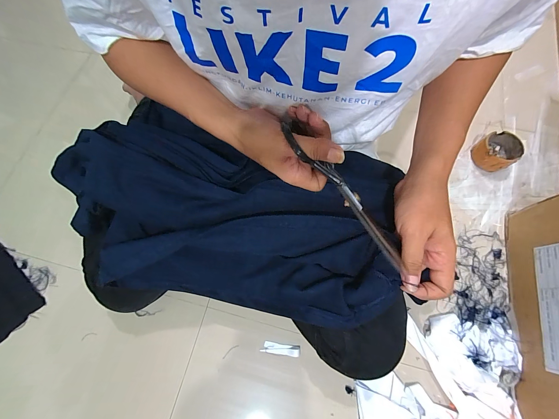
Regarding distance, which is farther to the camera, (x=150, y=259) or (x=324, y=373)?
(x=324, y=373)

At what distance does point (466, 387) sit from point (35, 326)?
0.829 m

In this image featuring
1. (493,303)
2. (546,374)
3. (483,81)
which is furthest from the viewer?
(493,303)

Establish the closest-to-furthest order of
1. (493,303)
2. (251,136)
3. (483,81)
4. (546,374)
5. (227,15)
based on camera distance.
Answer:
(227,15)
(251,136)
(483,81)
(546,374)
(493,303)

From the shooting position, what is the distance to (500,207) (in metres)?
0.561

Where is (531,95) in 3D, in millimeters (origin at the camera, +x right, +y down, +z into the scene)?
(678, -306, 664)

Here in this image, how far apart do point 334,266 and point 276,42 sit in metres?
0.280

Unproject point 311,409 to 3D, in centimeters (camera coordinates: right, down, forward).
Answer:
(5.9, 36.8, 45.4)

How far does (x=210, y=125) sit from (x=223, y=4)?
122 mm

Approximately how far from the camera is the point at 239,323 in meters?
0.503

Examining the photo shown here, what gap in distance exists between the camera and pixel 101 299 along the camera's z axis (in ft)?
1.377

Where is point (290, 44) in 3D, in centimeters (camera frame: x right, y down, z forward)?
(1.0, -15.8, 23.6)

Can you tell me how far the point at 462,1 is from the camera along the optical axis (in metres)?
0.187

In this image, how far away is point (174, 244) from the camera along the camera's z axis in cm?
34.8

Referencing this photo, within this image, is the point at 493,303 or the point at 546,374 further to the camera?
the point at 493,303

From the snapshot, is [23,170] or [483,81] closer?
[483,81]

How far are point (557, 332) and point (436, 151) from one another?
0.393 meters

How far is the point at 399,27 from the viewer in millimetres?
203

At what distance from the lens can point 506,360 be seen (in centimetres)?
45.9

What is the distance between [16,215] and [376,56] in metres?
0.842

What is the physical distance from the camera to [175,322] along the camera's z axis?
1.635ft

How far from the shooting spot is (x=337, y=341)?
1.172ft

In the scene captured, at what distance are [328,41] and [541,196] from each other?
0.661m
